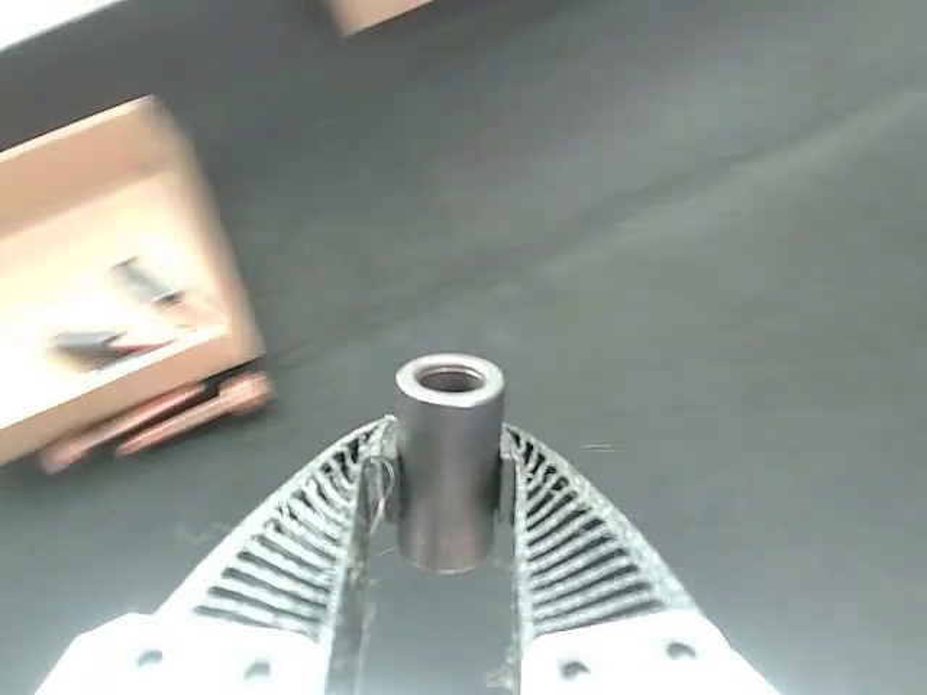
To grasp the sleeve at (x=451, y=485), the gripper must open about 0.7 inches.
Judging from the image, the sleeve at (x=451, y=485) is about 1.7 inches long.
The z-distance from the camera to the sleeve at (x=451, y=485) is 4.8 inches.
